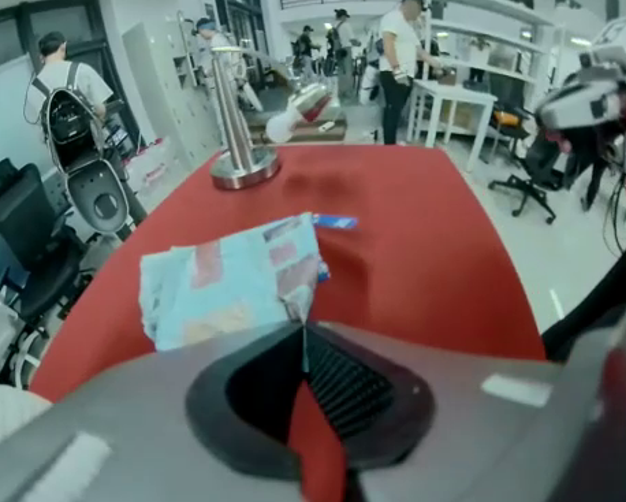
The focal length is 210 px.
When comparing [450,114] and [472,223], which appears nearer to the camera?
[472,223]

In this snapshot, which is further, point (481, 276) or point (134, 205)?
point (134, 205)

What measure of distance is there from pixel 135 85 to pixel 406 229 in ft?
9.895

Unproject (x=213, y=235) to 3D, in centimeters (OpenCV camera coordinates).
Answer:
(-14.8, -2.0, 28.7)

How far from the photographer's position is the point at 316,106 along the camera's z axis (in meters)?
0.280

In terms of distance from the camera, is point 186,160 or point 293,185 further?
point 186,160

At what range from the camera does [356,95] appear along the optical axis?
10.273ft

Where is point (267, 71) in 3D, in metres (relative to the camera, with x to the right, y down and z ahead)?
(-1.342, -5.427, 4.765)

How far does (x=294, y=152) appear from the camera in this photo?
1.470ft

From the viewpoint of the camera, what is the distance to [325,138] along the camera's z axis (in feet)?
7.778

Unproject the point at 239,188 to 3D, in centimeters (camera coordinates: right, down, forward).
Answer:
(-14.0, -11.9, 36.5)

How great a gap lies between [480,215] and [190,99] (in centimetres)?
299.8

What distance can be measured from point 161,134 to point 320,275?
2.856m

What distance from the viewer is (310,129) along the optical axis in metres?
2.442

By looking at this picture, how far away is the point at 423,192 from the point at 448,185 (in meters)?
0.062

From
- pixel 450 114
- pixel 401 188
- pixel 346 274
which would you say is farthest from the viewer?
pixel 450 114

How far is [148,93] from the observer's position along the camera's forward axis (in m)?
1.481

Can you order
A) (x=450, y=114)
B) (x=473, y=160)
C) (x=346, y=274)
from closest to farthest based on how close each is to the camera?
(x=346, y=274), (x=473, y=160), (x=450, y=114)

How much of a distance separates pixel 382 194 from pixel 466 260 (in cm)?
16.0

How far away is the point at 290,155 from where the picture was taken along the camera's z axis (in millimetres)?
441

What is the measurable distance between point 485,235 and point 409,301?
16.3 centimetres

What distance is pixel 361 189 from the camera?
33.3cm

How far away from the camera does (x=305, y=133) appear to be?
94.29 inches
